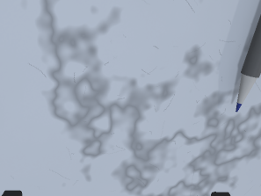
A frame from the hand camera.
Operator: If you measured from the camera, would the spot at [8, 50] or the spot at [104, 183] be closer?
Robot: The spot at [8, 50].
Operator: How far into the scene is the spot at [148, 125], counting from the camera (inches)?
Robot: 6.6in.
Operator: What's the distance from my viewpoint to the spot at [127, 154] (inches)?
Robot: 6.7in.
